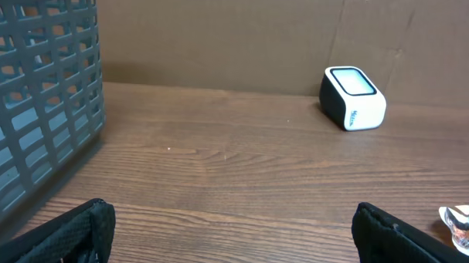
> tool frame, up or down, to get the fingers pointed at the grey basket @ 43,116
Move down.
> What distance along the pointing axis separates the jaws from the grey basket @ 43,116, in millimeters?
163 mm or so.
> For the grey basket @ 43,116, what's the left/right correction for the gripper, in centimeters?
Close to 19.3 cm left.
